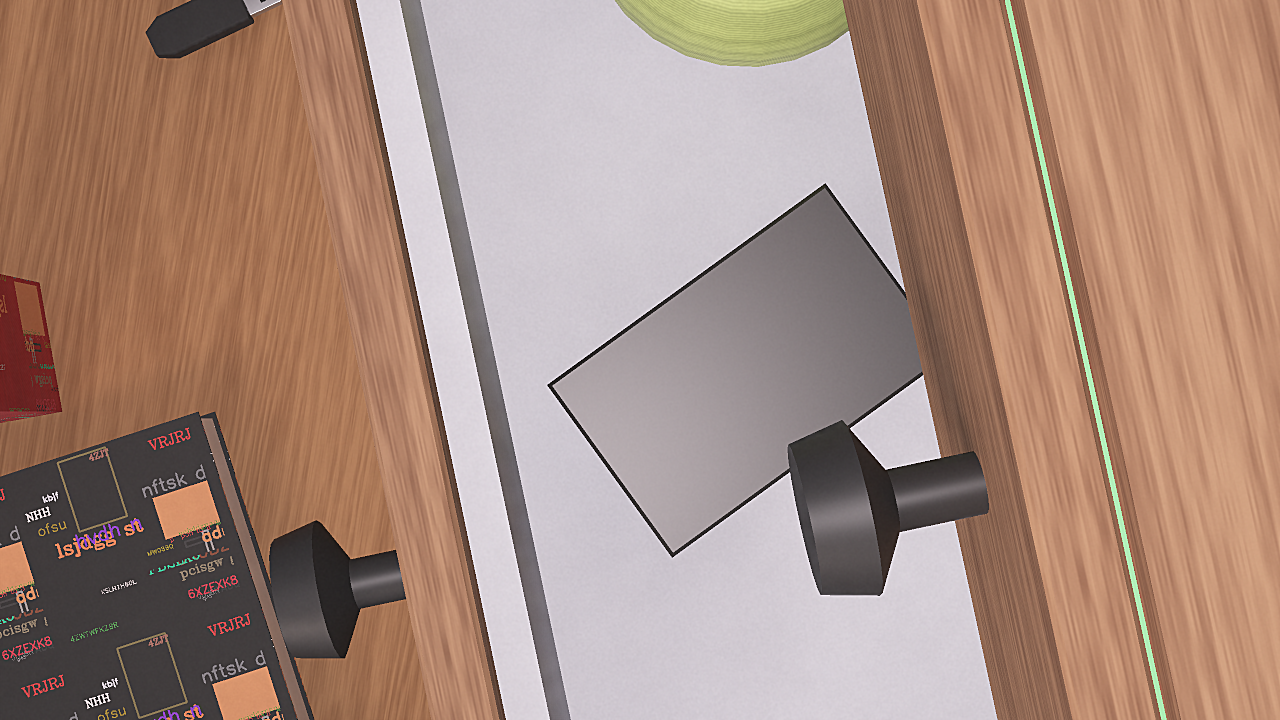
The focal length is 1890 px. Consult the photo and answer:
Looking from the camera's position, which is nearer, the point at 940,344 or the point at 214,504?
the point at 940,344

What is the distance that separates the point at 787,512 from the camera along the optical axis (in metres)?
0.408

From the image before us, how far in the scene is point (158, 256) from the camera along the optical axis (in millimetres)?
662

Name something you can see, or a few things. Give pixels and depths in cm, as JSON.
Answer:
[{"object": "box", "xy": [744, 369], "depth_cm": 37.8}]

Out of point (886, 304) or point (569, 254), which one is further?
point (569, 254)

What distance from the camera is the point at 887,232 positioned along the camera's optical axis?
41.0cm

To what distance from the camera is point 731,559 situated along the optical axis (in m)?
0.408

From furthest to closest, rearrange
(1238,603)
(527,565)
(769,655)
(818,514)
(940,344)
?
(769,655) → (527,565) → (940,344) → (818,514) → (1238,603)

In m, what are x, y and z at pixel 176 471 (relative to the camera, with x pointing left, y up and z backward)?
(0.155, -0.037, -0.634)

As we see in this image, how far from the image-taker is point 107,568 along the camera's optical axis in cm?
63.3

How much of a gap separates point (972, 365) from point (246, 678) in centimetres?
40.9

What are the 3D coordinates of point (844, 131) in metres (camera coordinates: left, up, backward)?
(-0.044, 0.050, -0.410)

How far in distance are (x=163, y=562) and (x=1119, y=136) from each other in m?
0.452

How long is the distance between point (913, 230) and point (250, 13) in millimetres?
406

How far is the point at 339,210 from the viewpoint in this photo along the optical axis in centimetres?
34.2

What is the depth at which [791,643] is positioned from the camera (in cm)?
40.7

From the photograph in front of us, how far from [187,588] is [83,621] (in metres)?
0.036

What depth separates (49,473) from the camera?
0.634 meters
